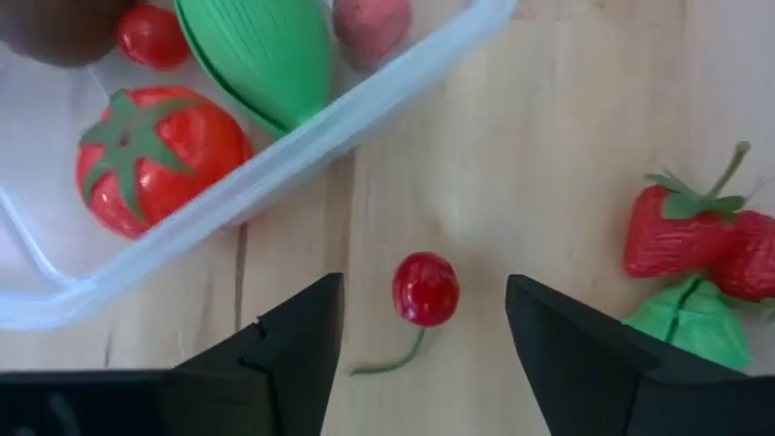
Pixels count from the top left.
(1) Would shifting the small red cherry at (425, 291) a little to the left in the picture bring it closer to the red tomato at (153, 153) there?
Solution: yes
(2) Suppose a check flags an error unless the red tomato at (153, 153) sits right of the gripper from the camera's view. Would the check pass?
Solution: no
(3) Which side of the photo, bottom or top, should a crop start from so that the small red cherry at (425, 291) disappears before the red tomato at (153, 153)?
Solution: bottom
